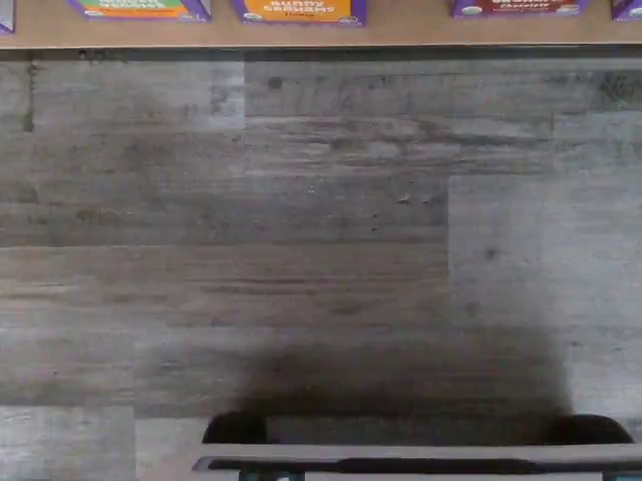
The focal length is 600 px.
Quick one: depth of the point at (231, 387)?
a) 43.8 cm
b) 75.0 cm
b) 75.0 cm
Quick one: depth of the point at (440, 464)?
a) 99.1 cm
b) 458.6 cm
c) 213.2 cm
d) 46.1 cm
d) 46.1 cm
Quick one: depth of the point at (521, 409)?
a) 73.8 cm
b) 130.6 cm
a) 73.8 cm
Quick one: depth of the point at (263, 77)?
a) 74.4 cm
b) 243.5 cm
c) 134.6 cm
a) 74.4 cm
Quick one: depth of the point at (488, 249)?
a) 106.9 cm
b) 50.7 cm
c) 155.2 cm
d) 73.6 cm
d) 73.6 cm
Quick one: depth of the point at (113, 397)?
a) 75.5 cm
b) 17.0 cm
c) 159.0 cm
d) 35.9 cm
a) 75.5 cm
